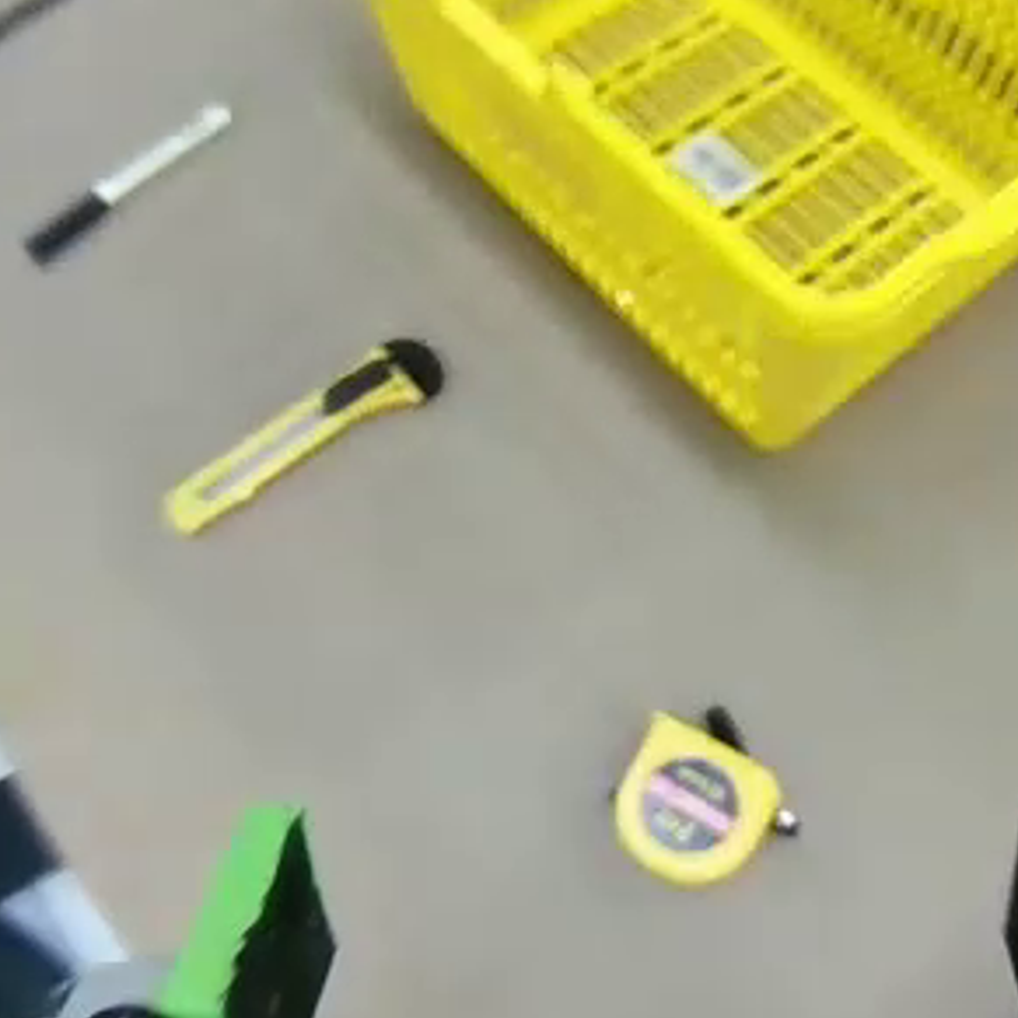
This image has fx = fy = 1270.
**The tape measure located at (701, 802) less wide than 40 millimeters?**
Nope.

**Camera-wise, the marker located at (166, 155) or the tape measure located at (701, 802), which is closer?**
The tape measure.

